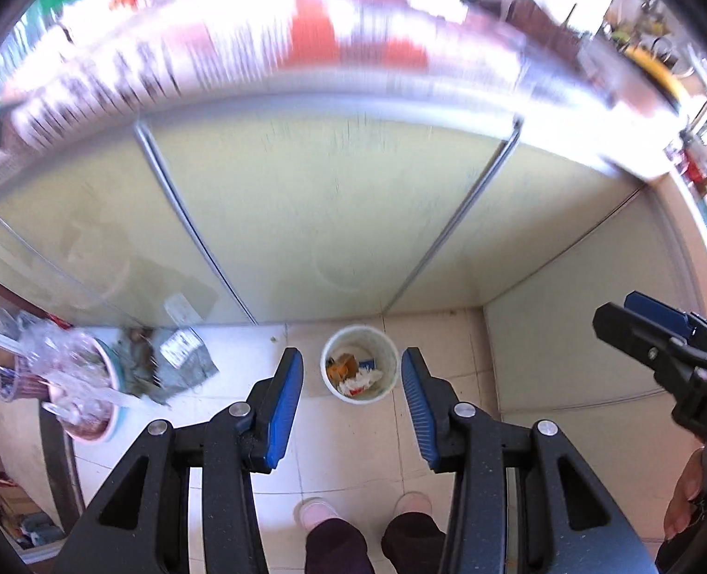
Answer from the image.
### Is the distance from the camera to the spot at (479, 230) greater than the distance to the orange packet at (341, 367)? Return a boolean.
False

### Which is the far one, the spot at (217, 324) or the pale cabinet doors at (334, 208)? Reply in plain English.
Depth comparison of the spot at (217, 324) and the pale cabinet doors at (334, 208): the farther is the spot at (217, 324).

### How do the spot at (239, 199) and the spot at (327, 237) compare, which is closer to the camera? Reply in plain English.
The nearer to the camera, of the spot at (239, 199) and the spot at (327, 237), is the spot at (239, 199).

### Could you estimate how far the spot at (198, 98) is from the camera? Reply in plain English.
From the viewpoint of this photo, the spot at (198, 98) is 143 millimeters away.

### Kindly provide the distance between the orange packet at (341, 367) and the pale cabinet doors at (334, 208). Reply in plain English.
As the crow flies, the orange packet at (341, 367) to the pale cabinet doors at (334, 208) is 519 millimeters.

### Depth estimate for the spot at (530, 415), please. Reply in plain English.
From the viewpoint of this photo, the spot at (530, 415) is 599 millimeters away.

